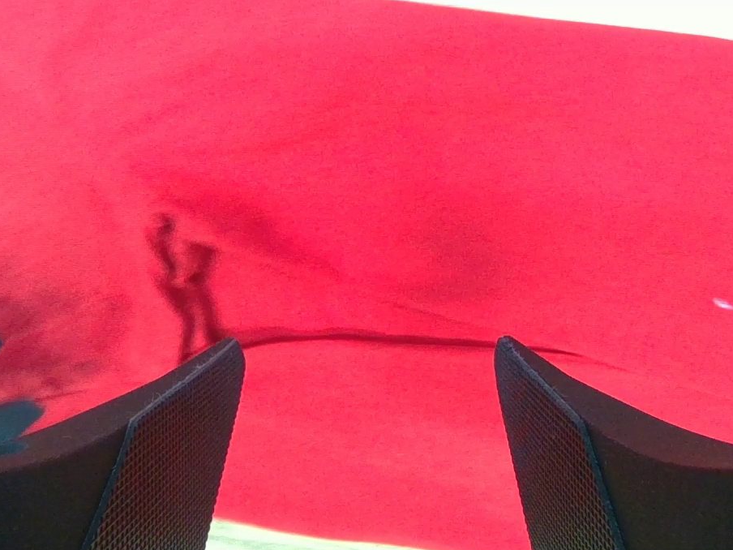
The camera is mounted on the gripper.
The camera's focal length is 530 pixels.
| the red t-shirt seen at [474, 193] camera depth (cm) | 19 |
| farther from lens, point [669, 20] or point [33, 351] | point [33, 351] |
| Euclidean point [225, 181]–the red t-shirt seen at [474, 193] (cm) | 10 |
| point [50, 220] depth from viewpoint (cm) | 24 |
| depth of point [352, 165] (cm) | 20 |
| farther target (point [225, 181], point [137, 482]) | point [225, 181] |
